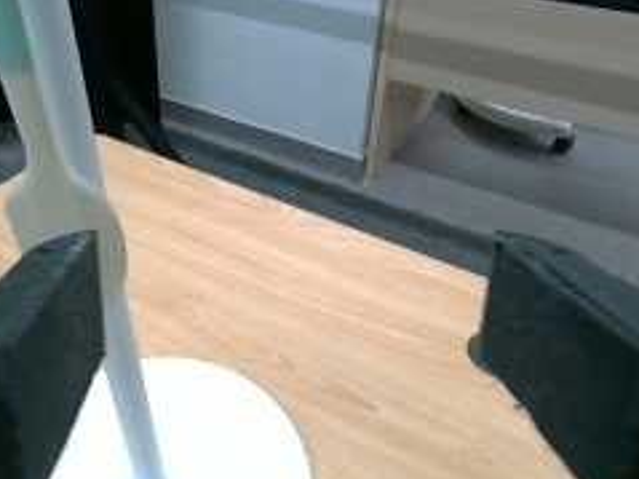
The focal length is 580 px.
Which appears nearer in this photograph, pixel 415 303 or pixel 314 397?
pixel 314 397

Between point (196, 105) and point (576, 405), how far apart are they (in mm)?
1900

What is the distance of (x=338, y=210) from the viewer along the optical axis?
1.642 m

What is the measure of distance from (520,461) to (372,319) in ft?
0.505

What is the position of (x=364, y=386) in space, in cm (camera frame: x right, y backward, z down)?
(3.3, -46.0, 11.4)

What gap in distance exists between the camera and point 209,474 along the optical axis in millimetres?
382

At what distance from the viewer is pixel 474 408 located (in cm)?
45.3

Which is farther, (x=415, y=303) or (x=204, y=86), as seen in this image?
(x=204, y=86)

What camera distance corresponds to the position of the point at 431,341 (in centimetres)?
50.2

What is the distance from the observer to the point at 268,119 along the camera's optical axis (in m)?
1.770

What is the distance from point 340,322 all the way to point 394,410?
0.304 feet

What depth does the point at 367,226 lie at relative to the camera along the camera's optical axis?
1593mm

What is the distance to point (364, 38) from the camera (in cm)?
148.3

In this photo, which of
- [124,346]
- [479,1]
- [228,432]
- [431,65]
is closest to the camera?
[124,346]

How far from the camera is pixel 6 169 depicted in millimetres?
1690

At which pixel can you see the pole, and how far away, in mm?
(126, 402), 303 mm

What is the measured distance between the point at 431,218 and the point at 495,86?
1.247 ft

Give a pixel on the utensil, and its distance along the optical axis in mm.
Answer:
(60,204), 192 mm

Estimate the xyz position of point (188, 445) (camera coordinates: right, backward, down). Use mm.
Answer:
(-91, -395, 142)
